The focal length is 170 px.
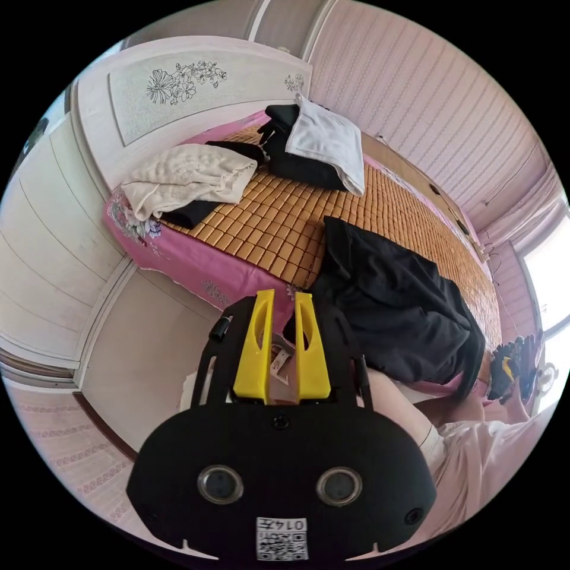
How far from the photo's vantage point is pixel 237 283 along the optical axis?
0.31 m

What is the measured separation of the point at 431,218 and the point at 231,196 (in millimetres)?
931

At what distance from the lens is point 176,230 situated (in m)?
0.29

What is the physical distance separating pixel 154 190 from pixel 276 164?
1.013ft

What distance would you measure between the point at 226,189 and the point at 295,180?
21.1 cm

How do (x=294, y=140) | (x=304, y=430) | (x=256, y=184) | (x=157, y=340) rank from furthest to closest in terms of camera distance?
(x=157, y=340) → (x=256, y=184) → (x=294, y=140) → (x=304, y=430)

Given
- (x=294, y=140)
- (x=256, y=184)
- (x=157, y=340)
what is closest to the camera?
(x=294, y=140)

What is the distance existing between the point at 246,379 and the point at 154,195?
42.9 cm

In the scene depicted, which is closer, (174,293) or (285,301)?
(285,301)

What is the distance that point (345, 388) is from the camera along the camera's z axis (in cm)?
6.1

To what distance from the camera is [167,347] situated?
2.040ft

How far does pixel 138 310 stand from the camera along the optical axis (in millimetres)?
636

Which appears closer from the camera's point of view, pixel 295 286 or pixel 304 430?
pixel 304 430

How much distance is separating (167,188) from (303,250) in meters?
0.34

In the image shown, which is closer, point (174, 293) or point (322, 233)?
point (322, 233)

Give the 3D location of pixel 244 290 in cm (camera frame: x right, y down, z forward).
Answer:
(-8.2, -0.1, 31.0)

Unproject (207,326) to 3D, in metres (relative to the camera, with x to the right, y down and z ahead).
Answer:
(-0.366, 0.159, 0.699)

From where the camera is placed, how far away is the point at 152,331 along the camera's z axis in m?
0.62

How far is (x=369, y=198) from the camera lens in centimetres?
48.3

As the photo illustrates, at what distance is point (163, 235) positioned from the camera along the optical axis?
29.8 cm

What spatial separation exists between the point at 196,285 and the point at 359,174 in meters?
0.51

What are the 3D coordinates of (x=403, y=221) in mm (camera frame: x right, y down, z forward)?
(429, -260, 503)

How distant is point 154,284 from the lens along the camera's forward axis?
2.292 feet
